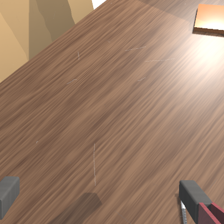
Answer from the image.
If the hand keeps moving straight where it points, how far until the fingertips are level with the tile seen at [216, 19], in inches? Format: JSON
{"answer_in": 6.5}
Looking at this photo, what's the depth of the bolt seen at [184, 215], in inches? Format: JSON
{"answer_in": 7.2}
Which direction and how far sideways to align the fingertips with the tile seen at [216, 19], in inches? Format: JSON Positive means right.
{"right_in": 5.8}
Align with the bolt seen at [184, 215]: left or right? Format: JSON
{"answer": "right"}
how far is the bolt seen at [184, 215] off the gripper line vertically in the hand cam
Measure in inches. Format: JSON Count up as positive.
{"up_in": -1.8}
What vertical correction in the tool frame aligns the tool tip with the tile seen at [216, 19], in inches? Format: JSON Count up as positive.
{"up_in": 5.3}
